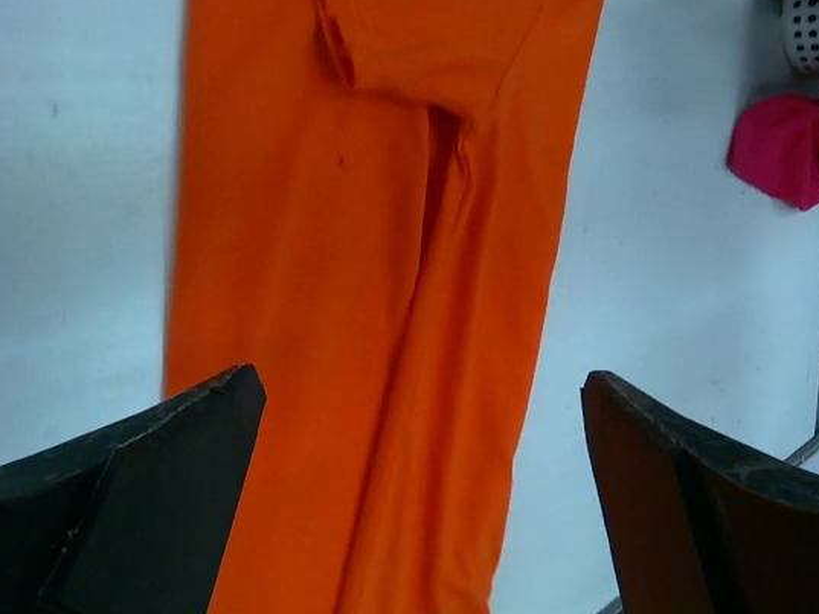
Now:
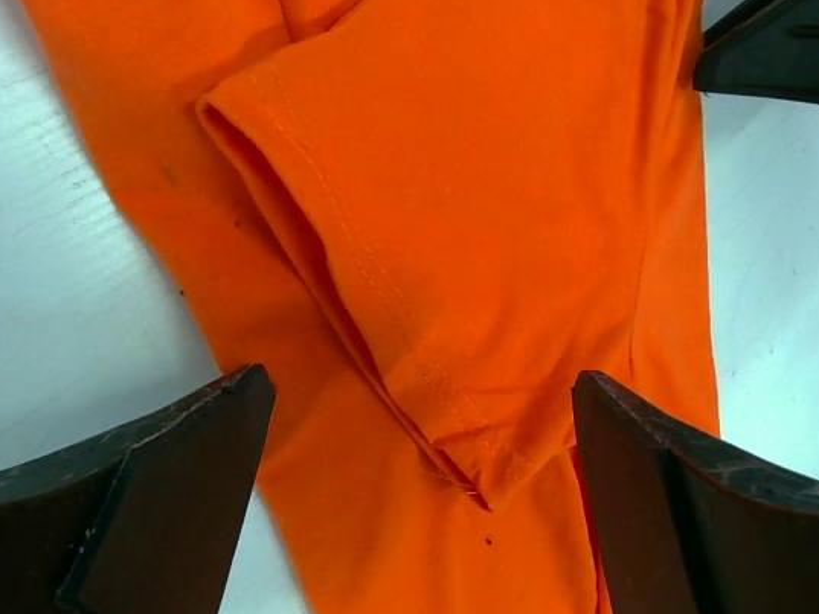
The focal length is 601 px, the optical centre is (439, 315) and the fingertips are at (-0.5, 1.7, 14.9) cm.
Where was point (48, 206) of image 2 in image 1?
out of view
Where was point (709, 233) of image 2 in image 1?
[589, 80]
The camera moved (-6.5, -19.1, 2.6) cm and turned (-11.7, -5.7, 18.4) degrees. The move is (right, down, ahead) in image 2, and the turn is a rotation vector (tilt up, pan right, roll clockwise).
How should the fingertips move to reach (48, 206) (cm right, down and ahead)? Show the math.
In image 1: out of view, so can't triangulate
Depth by eye ≈ 13.3 cm
Right of the camera = (x − centre x) × depth ÷ focal length = (48 − 439) × 13.3 ÷ 601 = -8.7 cm
Down from the camera = (y − centre y) × depth ÷ focal length = (206 − 315) × 13.3 ÷ 601 = -2.4 cm
Offset = (right, down, depth) − fingertips = (-8.7, -2.4, 13.3) − (-0.5, 1.7, 14.9) = (-8.2, -4.1, -1.6) cm
Is that point where the fingertips would close? no
